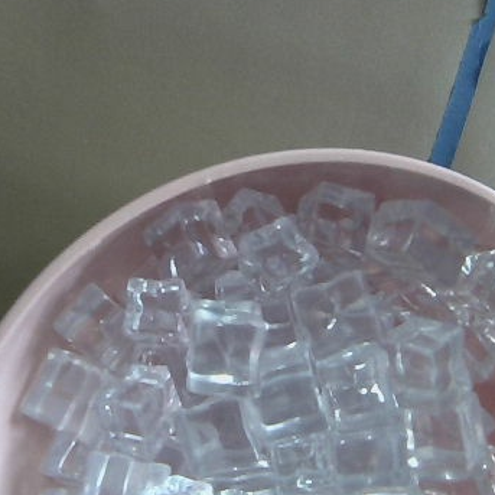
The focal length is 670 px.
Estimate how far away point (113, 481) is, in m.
0.22
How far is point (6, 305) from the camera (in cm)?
26.4
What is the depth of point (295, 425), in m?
0.22
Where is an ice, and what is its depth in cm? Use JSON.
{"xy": [225, 329], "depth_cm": 20.8}
